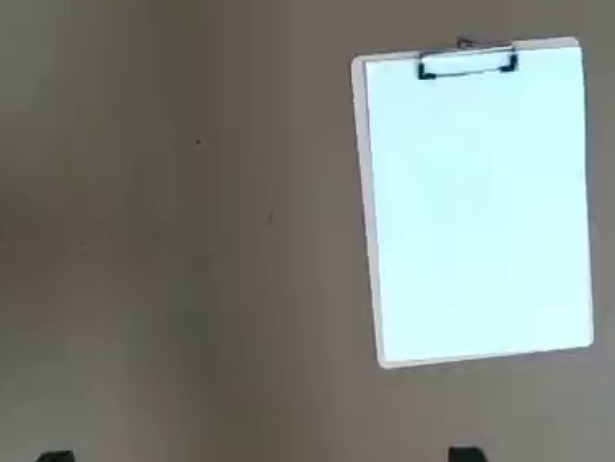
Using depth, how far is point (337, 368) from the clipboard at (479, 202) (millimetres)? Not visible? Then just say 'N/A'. ~216 millimeters
